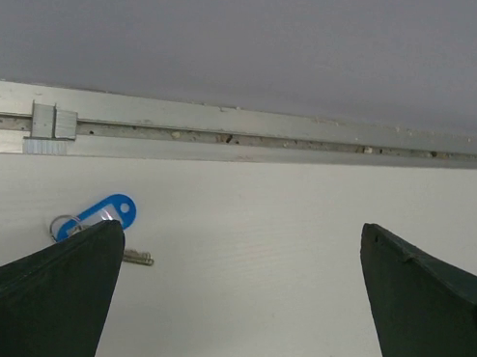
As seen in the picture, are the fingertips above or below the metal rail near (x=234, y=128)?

below

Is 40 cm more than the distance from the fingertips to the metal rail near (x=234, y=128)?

yep

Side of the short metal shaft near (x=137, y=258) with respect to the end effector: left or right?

left

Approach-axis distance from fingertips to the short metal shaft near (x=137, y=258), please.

4.1 cm

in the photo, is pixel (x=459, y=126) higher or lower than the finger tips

higher

